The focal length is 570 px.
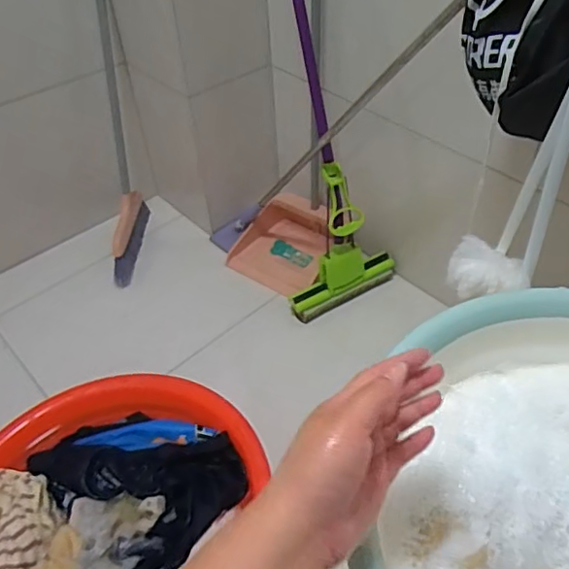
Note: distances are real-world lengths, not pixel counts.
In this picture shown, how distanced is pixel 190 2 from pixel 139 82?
335 millimetres

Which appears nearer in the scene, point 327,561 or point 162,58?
point 327,561

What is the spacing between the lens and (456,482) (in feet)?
1.570

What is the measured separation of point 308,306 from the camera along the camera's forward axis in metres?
1.292

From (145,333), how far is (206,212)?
1.142 ft

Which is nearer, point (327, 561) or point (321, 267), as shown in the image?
point (327, 561)

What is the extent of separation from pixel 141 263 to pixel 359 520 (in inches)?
48.94

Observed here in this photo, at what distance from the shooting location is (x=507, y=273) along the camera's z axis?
0.711 meters

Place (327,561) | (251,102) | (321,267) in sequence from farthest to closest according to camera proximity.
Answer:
(251,102), (321,267), (327,561)

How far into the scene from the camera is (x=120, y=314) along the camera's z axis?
4.820 feet

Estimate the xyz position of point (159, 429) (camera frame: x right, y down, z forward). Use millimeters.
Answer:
(-207, 241, 982)

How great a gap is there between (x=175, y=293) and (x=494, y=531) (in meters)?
1.113

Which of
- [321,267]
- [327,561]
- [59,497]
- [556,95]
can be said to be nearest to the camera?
[327,561]

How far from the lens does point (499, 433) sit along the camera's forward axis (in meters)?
0.510

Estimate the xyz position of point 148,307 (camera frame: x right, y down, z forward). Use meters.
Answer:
(-0.343, 0.055, 1.468)

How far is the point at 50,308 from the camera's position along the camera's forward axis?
145.4 centimetres

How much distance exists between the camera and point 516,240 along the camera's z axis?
2.329 feet

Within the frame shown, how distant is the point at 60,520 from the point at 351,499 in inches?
27.20

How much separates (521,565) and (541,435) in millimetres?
113

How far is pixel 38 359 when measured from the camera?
139.3 cm

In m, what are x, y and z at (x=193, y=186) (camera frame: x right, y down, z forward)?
(-0.236, -0.258, 1.491)

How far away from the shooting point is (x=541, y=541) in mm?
458

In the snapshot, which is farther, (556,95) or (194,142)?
(194,142)
